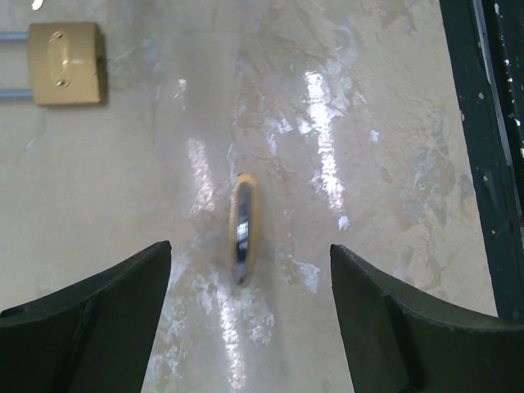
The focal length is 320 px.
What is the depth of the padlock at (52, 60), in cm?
22.1
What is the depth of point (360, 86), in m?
0.243
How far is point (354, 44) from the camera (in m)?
0.243
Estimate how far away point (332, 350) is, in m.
0.241
